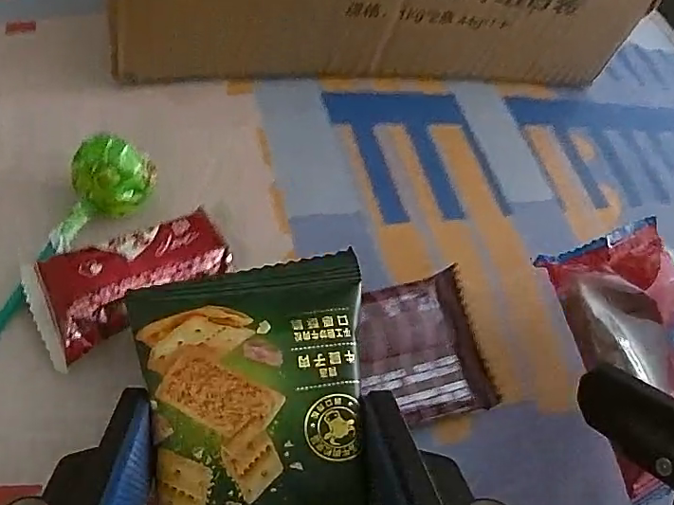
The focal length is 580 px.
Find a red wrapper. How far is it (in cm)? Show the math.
Pixel: (76, 291)
Opposite edges: (37, 323), (209, 217)
Span in the image = sqrt((209 - 37)**2 + (323 - 217)**2) = 202 px
Physical span ~ 5.6 cm
Distance = focal length * physical span / span in the image = 580 * 5.6 / 202 = 16.1 cm
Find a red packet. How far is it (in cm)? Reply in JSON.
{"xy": [634, 316], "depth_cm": 13.9}
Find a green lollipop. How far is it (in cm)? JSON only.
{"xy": [113, 175], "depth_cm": 16.2}
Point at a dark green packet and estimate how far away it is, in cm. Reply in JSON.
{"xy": [250, 359], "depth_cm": 11.8}
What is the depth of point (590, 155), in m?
0.228
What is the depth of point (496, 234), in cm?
19.6
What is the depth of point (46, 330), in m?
0.149
